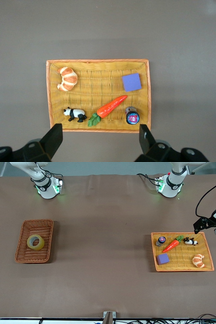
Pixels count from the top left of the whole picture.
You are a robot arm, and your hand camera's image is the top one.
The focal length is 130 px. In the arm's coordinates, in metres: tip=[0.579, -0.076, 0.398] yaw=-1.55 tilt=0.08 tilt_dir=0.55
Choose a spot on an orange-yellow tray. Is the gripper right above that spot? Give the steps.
Orange-yellow tray: at (98, 61)
Where the gripper would land: (110, 95)
Offset right in the image ~ -0.044 m
Offset up in the image ~ 0.136 m
Image right, in the arm's axes = (cos(yaw), sin(yaw)) = (cos(-1.55), sin(-1.55)) = (0.021, -1.000)
Image up, in the arm's axes = (-sin(yaw), cos(yaw)) = (1.000, 0.021)
Move = offset right * image right + offset up * image up = -0.044 * (0.021, -1.000) + 0.136 * (1.000, 0.021) = (0.135, 0.047) m
Goal = tip + move = (0.579, -0.076) + (0.135, 0.047) = (0.714, -0.029) m
Length of the move = sqrt(0.135**2 + 0.047**2) = 0.143 m
Lined up (within 0.02 m)? 0.143 >= 0.02, so no
